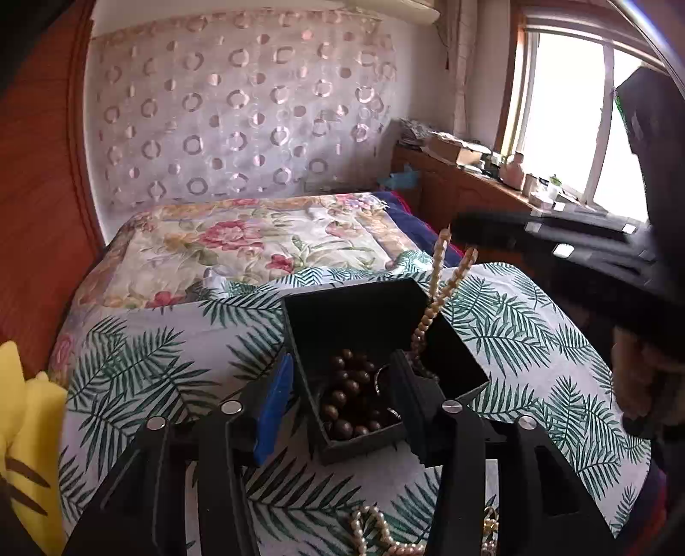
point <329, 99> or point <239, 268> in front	Point <239, 268>
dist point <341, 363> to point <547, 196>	159.6cm
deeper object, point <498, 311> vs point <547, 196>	Point <547, 196>
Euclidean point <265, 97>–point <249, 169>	55.2cm
